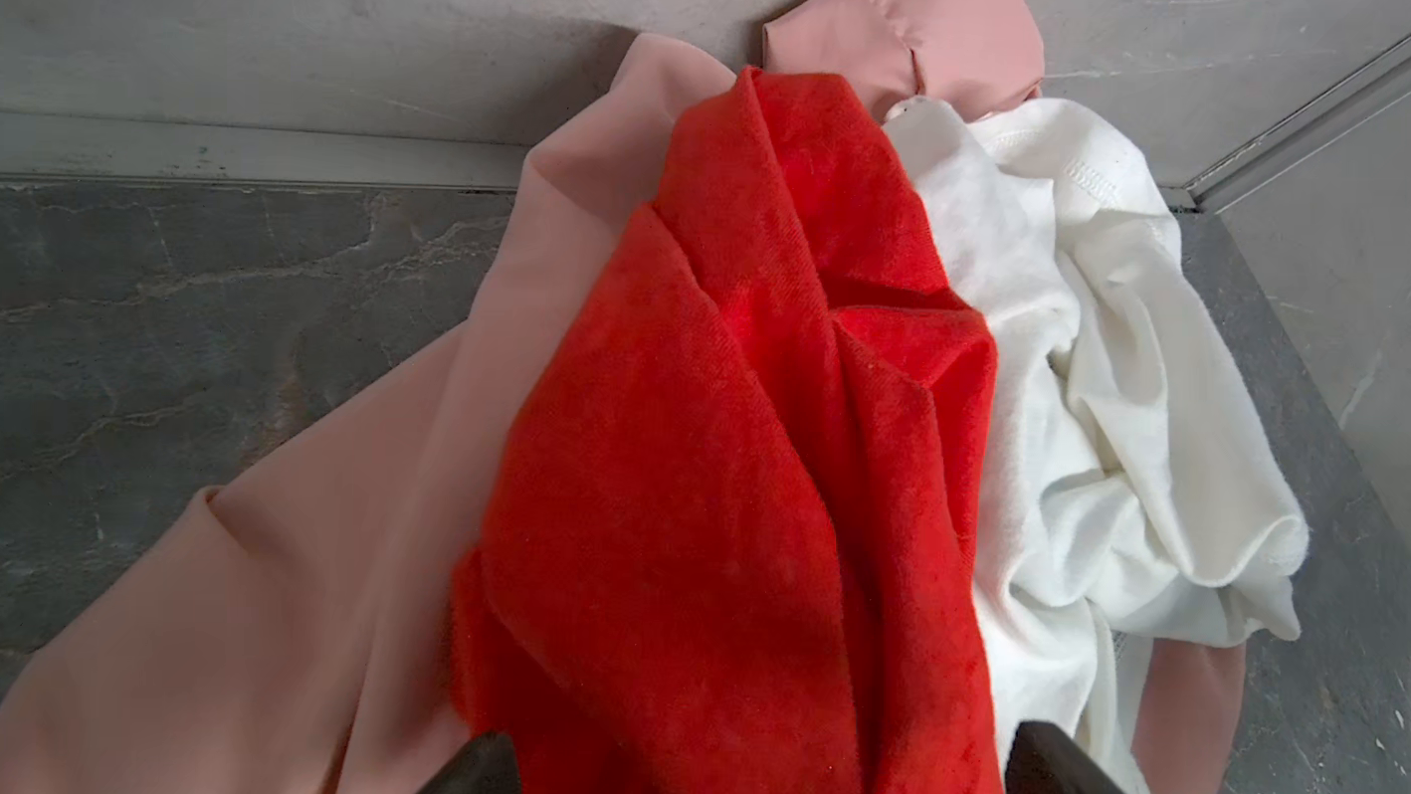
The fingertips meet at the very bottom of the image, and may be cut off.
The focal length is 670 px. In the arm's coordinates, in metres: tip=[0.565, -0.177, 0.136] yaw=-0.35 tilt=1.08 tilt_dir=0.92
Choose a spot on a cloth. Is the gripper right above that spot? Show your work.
Cloth: at (724, 662)
Spot straight below the gripper: (763, 781)
Offset right in the image ≈ -0.008 m
Offset up in the image ≈ 0.013 m
Image right, in the arm's axes = (cos(yaw), sin(yaw)) = (cos(-0.35), sin(-0.35)) = (0.939, -0.343)
Image up, in the arm's axes = (-sin(yaw), cos(yaw)) = (0.343, 0.939)
Move = offset right × image right + offset up × image up = -0.008 × (0.939, -0.343) + 0.013 × (0.343, 0.939) = (-0.003, 0.015) m
New position = tip + move = (0.565, -0.177) + (-0.003, 0.015) = (0.562, -0.162) m
Distance to move = √((-0.003)² + 0.015²) = 0.015 m
Lined up (within 0.02 m)? 0.015 < 0.02, so yes
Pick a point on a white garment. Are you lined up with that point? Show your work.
White garment: at (1142, 525)
Spot straight below the gripper: (763, 781)
Offset right in the image ≈ 0.127 m
Offset up in the image ≈ 0.060 m
Image right, in the arm's axes = (cos(yaw), sin(yaw)) = (cos(-0.35), sin(-0.35)) = (0.939, -0.343)
Image up, in the arm's axes = (-sin(yaw), cos(yaw)) = (0.343, 0.939)
Move = offset right × image right + offset up × image up = 0.127 × (0.939, -0.343) + 0.060 × (0.343, 0.939) = (0.140, 0.013) m
New position = tip + move = (0.565, -0.177) + (0.140, 0.013) = (0.705, -0.164) m
Distance to move = √(0.140² + 0.013²) = 0.141 m
Lined up (within 0.02 m)? 0.141 ≥ 0.02, so no
